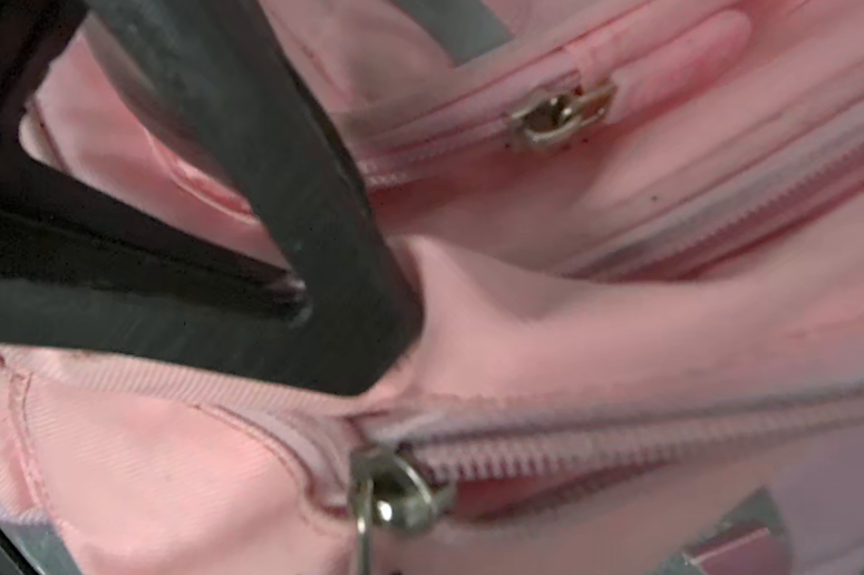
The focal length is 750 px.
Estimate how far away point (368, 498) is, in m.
0.086
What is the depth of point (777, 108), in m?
0.111
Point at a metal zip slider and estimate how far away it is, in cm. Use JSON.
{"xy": [401, 504], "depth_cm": 8.5}
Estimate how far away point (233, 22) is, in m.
0.080
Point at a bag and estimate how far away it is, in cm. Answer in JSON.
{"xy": [855, 146], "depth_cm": 10.8}
